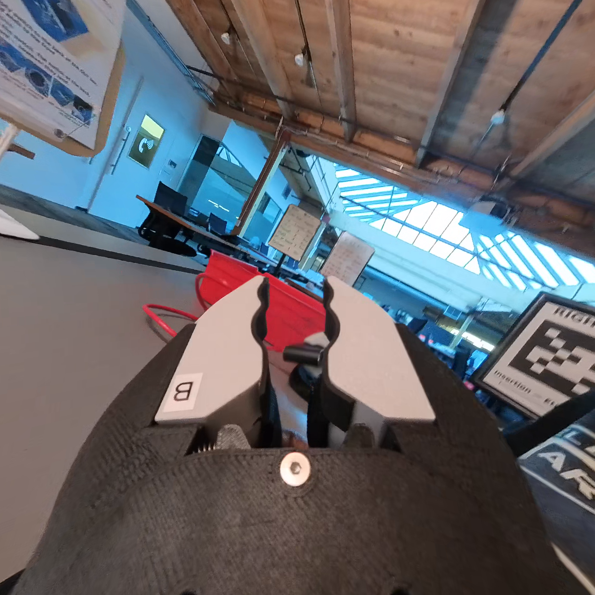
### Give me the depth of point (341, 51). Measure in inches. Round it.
112 in.

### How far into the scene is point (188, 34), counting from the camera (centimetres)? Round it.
406 cm.

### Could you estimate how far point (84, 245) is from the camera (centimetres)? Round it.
47 cm.

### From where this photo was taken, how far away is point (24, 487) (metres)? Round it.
0.12 m.

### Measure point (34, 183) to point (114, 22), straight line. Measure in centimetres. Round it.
474 cm.

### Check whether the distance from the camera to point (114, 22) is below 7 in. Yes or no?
No.

